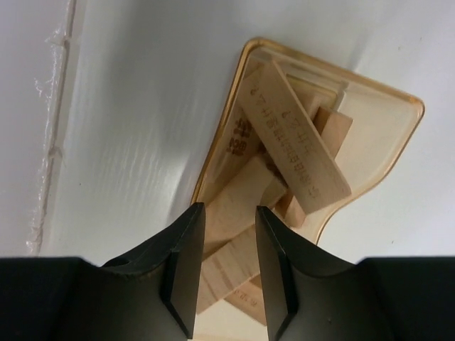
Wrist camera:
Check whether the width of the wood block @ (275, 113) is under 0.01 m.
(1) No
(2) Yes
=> 1
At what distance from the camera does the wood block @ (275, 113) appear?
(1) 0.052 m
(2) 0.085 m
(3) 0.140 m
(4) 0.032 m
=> 3
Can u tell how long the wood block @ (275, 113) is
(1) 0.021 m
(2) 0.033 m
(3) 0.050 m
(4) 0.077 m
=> 4
